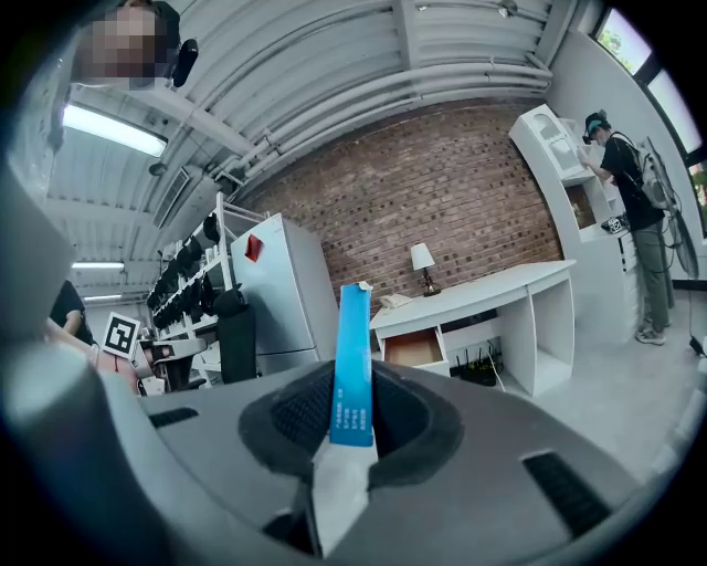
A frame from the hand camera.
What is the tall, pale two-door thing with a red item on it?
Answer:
It is a refrigerator.
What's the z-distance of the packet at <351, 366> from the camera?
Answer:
97 millimetres.
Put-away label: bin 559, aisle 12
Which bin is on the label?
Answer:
Bin 559
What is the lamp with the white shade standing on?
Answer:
The white desk
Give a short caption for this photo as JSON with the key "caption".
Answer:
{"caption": "A gripper holds a blue packet in a room with a brick wall and white furniture"}
